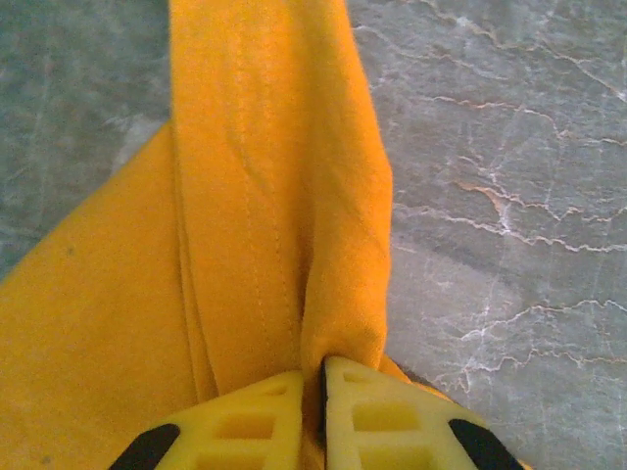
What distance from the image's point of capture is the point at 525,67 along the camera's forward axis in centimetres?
10.8

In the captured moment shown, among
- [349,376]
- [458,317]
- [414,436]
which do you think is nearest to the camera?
[414,436]

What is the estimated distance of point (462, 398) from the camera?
110 millimetres

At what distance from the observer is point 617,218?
0.381ft

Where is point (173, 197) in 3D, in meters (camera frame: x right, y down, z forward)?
(-0.033, -0.009, 0.093)

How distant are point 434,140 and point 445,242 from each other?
0.092 ft

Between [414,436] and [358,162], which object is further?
[358,162]

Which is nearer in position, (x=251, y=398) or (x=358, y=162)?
(x=251, y=398)

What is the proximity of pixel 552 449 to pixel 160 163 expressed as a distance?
0.14 m

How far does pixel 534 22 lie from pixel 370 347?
10.1cm

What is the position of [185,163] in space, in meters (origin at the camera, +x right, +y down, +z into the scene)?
(-0.029, -0.017, 0.092)

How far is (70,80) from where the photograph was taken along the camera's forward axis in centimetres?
8.8

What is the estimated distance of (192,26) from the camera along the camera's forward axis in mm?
90

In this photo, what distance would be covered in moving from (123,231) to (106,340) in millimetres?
27

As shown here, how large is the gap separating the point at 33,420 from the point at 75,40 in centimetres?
9.0

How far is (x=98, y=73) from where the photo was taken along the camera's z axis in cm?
8.9

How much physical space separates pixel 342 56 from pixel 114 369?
94mm

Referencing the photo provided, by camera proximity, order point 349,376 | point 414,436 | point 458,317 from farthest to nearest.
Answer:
point 458,317 → point 349,376 → point 414,436

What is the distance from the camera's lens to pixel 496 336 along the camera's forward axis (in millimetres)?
111

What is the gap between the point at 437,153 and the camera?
4.13 inches

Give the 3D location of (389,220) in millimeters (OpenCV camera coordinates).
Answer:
(21, -4, 100)

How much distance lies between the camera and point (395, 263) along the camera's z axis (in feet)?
0.34
